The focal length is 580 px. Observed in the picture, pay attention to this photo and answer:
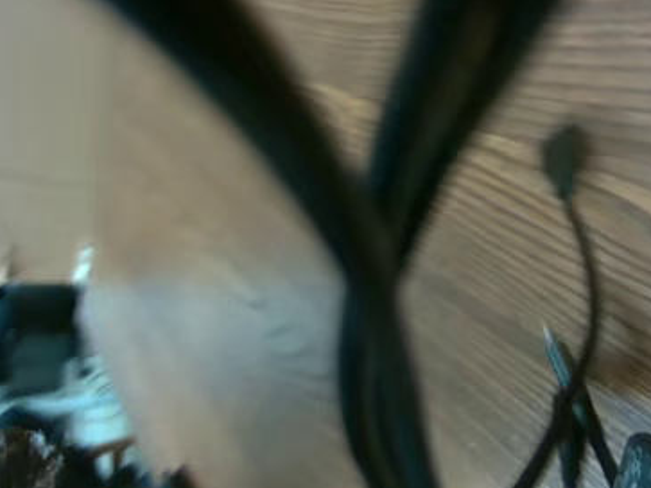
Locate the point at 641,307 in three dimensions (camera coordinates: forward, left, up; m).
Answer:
(0.210, -0.116, -0.023)

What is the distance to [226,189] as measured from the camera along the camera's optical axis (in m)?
0.484

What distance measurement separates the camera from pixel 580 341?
22.8 centimetres

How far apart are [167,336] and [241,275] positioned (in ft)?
0.526

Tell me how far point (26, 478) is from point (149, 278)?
1.807ft

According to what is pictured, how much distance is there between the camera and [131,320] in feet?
2.185

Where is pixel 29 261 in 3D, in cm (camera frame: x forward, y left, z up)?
(79.1, 39.9, -2.3)

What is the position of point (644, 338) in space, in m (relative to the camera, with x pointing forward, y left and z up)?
(0.208, -0.116, -0.034)

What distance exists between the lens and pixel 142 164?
0.652 m

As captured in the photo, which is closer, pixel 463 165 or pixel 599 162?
pixel 599 162

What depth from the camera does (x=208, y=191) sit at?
1.674 ft

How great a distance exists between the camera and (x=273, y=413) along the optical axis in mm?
410

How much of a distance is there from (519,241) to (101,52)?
0.653 m

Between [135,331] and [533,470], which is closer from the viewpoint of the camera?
[533,470]

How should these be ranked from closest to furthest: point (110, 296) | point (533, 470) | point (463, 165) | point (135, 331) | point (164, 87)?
point (533, 470) < point (463, 165) < point (164, 87) < point (135, 331) < point (110, 296)

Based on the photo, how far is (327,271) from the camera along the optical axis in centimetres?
36.5

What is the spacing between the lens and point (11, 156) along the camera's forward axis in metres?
0.731

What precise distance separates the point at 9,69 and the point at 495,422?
0.690 metres

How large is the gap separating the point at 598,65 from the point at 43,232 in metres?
0.742

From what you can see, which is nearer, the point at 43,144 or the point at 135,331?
the point at 135,331

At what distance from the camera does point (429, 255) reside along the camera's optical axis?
0.970 ft

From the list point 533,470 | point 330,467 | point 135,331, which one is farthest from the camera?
point 135,331

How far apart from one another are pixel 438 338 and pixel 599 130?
12.3cm
